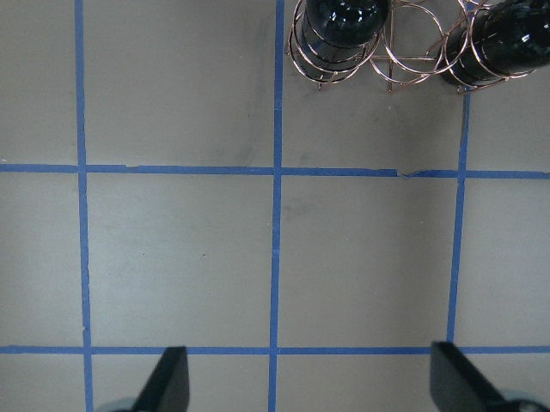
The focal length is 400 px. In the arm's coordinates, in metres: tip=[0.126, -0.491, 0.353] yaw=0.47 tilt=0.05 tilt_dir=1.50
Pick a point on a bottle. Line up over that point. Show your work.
Bottle: pixel (510, 33)
Where the gripper would land: (280, 236)
Gap right in the picture ≈ 0.209 m
Gap up in the picture ≈ 0.202 m
Picture right, in the arm's axes = (cos(yaw), sin(yaw)) = (cos(0.47), sin(0.47)) = (0.892, 0.453)
Picture up, in the arm's axes = (-sin(yaw), cos(yaw)) = (-0.453, 0.892)
Move = gap right × picture right + gap up × picture up = 0.209 × (0.892, 0.453) + 0.202 × (-0.453, 0.892) = (0.095, 0.275) m
New position = tip + move = (0.126, -0.491) + (0.095, 0.275) = (0.221, -0.216) m
Length of the move = √(0.095² + 0.275²) = 0.291 m
Lined up to begin with (within 0.02 m)? 0.291 ≥ 0.02, so no
